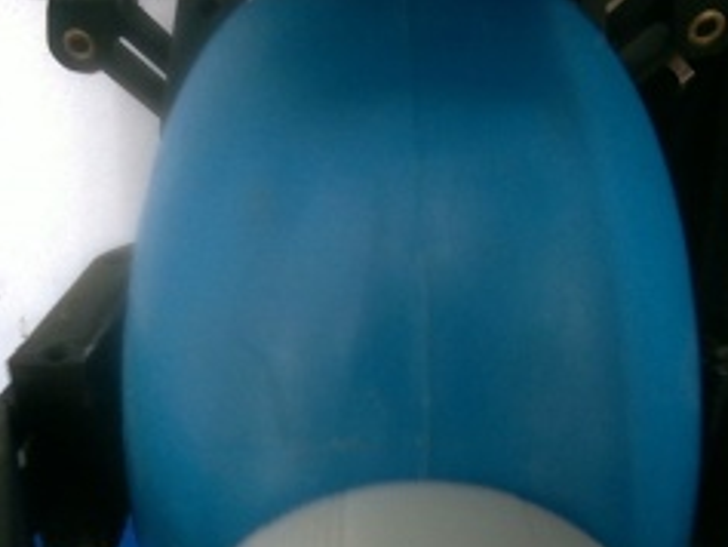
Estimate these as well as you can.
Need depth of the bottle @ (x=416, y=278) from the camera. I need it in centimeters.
6.4 cm.
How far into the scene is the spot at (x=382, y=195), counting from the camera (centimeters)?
6.5 cm.
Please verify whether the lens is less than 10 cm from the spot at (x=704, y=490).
Yes.
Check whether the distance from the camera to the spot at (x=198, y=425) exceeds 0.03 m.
Yes.
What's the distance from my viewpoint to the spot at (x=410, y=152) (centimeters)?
6.5 cm.
